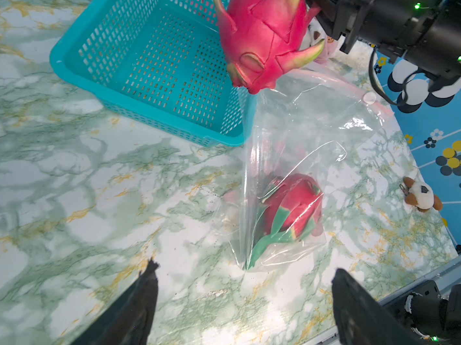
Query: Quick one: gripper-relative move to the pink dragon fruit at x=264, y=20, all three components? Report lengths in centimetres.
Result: That's 2.3 cm to the right, 10.4 cm up and 18.9 cm forward.
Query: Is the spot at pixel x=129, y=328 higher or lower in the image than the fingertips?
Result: The spot at pixel x=129, y=328 is lower in the image.
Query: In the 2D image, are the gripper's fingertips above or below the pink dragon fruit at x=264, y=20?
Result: The gripper's fingertips appear below the pink dragon fruit at x=264, y=20 in the 2D image.
